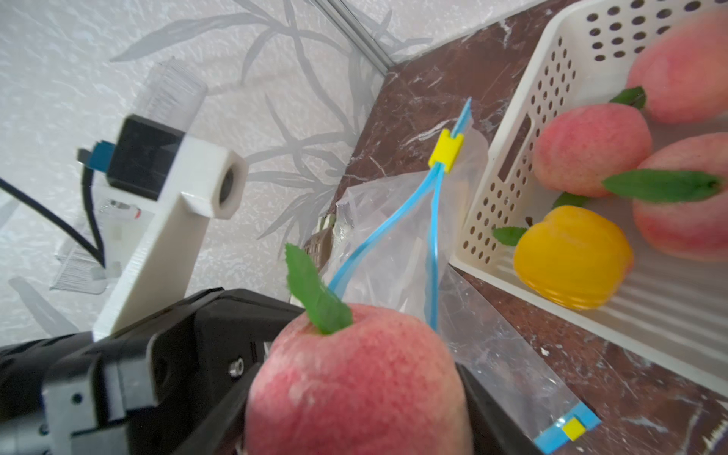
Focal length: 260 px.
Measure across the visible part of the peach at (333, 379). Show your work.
Real span ≈ 5.8 cm
Edge pixels: (254, 379), (460, 379)
Span in the image = 460 − 254 = 206 px
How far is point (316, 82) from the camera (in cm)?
60.2
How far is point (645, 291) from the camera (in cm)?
20.2
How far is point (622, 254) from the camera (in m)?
0.183
